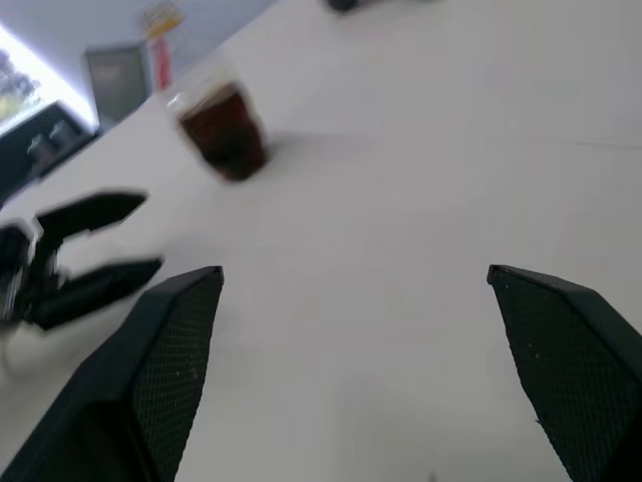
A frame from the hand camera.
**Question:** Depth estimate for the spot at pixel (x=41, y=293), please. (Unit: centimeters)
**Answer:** 26.6 cm

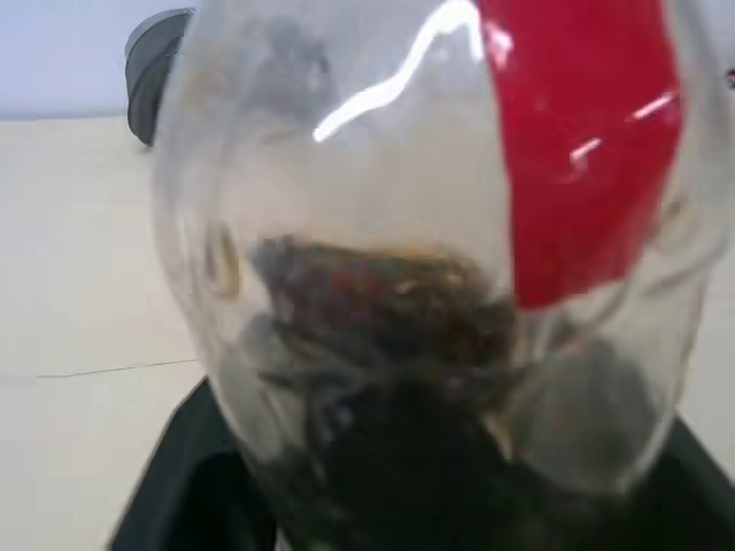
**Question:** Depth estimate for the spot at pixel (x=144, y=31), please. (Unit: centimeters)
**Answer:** 31.3 cm

